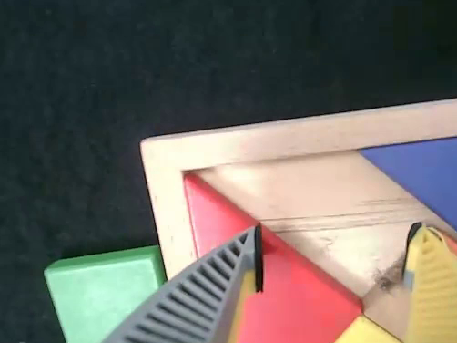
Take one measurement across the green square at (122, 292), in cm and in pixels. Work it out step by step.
Real span ≈ 3.5 cm
Endpoints: (57, 313), (164, 279)
Span in the image = sqrt((164 - 57)^2 + (313 - 279)^2) = 112 px
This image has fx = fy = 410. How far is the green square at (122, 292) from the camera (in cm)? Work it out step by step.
Distance from the camera = focal length * real span / span in the image = 410 * 3.5 / 112 = 12.8 cm
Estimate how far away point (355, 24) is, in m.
0.11
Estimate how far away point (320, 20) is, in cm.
11.3
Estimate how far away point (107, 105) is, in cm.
11.9
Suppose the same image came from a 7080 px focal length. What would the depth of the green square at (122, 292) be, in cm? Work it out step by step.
Distance from the camera = focal length * real span / span in the image = 7080 * 3.5 / 112 = 221.2 cm
